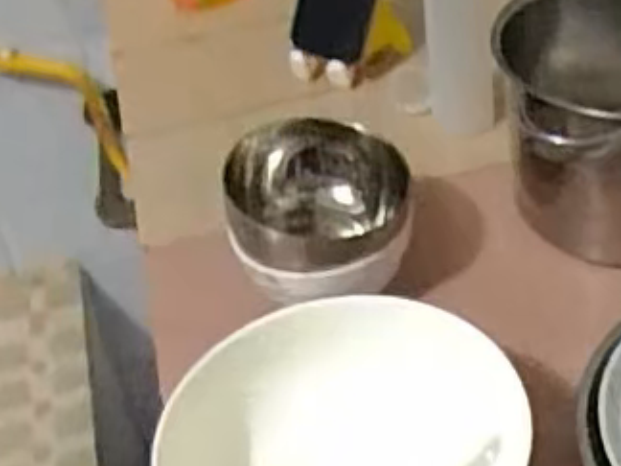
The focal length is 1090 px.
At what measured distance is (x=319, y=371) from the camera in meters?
0.608

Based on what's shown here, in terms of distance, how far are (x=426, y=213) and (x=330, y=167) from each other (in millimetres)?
106

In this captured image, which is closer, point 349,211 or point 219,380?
point 219,380

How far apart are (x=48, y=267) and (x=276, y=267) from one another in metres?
0.738

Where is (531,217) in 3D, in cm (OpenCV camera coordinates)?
(14.8, -1.0, 72.1)

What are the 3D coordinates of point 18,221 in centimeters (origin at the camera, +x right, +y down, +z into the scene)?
(-33.5, -1.5, 128.8)

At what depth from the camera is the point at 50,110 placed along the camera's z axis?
1.194 metres

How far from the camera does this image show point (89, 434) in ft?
3.757

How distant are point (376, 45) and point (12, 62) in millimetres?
406

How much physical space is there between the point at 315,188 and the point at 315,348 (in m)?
0.142

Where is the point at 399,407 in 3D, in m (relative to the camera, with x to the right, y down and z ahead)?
(0.049, 0.094, 0.596)

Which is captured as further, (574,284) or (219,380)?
(574,284)

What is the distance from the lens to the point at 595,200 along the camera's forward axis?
2.188 ft

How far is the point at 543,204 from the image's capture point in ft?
2.241

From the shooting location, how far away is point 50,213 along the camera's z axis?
1.290 m

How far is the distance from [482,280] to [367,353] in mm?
153

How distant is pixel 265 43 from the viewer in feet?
3.329

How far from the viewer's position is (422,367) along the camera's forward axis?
59.5cm

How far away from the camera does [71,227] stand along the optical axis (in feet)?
4.303

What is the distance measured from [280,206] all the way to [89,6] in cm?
46.5
